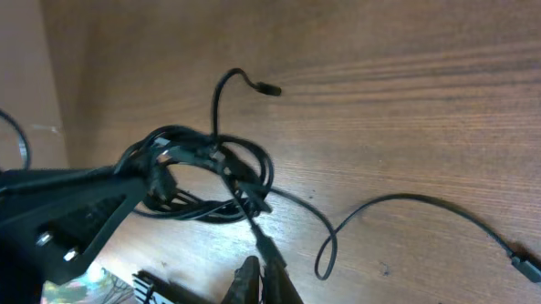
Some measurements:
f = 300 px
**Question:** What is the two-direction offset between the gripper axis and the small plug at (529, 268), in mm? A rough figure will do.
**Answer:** The alignment correction needed for the small plug at (529, 268) in the end effector's frame is 190 mm to the right and 85 mm down.

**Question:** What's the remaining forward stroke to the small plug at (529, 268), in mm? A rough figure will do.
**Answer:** Along the gripper's pointing direction, the small plug at (529, 268) lies ahead of the fingertips by 90 mm.

